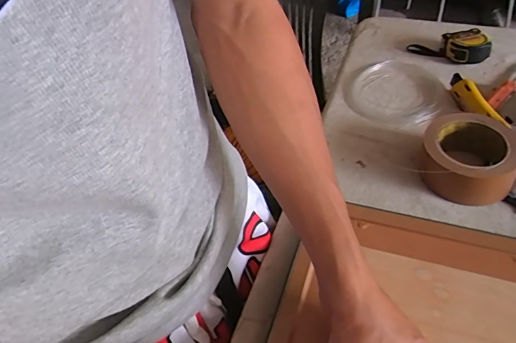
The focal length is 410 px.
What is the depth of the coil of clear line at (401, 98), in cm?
64.9
